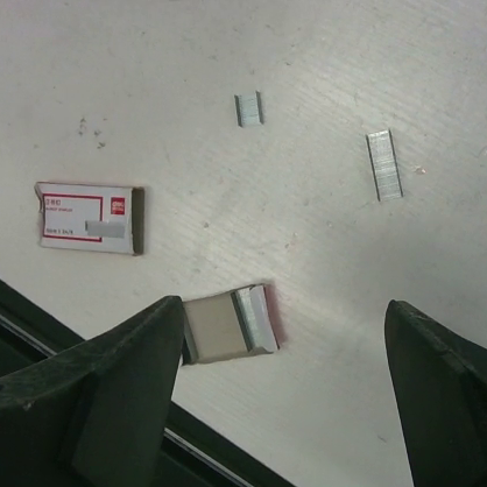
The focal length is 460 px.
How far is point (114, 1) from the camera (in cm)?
26.2
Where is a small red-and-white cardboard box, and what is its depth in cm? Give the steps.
Pixel: (83, 217)
Endpoints: (87, 249), (91, 185)
Size in pixels = √((91 - 87)² + (249 - 185)²) = 64 px
Physical size ≈ 3.8 cm
Distance from the camera = focal length · physical size / size in pixels = 460 · 3.8 / 64 = 27.3 cm
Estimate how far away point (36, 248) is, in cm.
29.1
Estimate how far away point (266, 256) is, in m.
0.259
